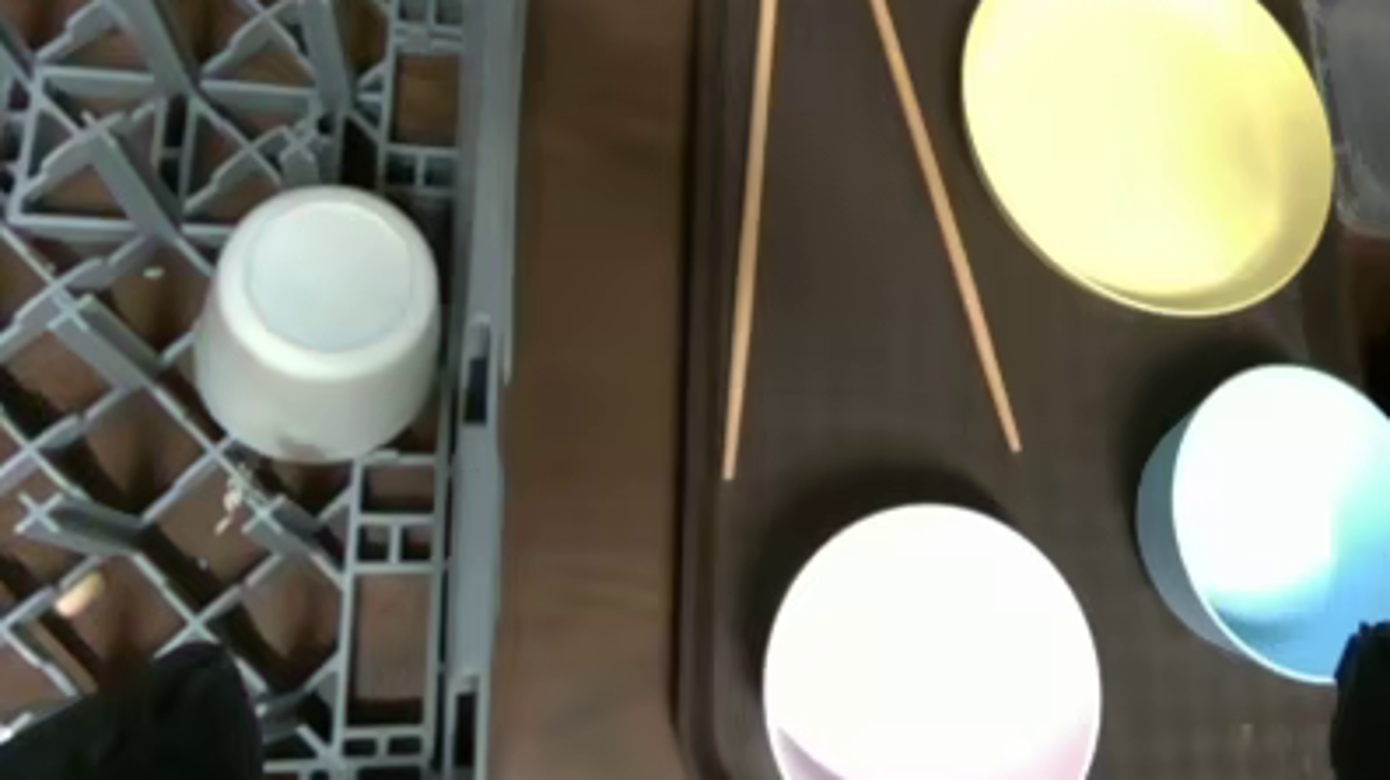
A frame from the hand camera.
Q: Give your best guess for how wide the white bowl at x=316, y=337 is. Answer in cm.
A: 6.2 cm
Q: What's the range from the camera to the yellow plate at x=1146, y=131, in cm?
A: 52.0 cm
